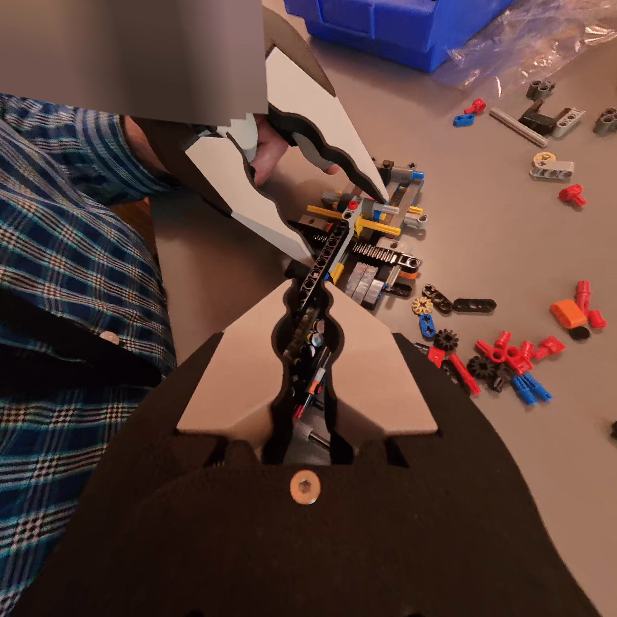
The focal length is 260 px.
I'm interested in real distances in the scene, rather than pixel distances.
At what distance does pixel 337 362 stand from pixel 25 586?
144 mm

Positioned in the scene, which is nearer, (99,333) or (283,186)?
(99,333)

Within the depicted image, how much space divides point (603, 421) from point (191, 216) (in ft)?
1.086

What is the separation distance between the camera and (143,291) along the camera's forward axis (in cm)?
20.1

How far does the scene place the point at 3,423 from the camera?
10.3 centimetres

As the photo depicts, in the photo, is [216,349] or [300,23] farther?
[300,23]

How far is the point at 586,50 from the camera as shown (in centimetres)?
21.5

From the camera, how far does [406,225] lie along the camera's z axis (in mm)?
197

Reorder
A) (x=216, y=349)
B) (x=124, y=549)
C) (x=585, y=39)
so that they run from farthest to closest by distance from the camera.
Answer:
1. (x=585, y=39)
2. (x=216, y=349)
3. (x=124, y=549)

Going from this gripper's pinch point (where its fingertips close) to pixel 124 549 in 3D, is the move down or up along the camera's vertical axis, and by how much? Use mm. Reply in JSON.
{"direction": "down", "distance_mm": 54}

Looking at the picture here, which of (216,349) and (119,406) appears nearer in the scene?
(216,349)

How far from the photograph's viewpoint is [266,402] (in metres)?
0.069

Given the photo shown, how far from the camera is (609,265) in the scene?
0.506ft

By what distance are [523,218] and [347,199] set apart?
122 mm

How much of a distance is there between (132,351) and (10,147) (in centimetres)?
14.3

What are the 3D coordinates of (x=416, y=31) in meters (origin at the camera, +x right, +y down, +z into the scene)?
(0.091, -0.231, 0.216)

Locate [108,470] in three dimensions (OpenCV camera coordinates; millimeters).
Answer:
(-43, 35, 55)

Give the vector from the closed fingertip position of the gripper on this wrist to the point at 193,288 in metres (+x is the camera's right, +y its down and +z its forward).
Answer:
(-0.101, -0.003, 0.073)

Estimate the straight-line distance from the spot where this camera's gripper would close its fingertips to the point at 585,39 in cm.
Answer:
30.3

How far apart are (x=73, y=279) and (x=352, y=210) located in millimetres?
172

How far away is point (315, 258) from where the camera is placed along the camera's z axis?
16.6 cm

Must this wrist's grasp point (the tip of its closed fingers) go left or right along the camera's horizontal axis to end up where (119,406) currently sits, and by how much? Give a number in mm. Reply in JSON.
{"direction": "left", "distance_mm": 106}

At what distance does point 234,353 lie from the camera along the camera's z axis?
3.34 inches

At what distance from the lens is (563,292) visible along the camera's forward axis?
0.509 ft

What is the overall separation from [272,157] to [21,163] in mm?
159

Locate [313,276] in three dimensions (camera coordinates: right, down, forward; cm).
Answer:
(0.3, -1.9, 15.2)

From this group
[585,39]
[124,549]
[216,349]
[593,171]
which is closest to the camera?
[124,549]
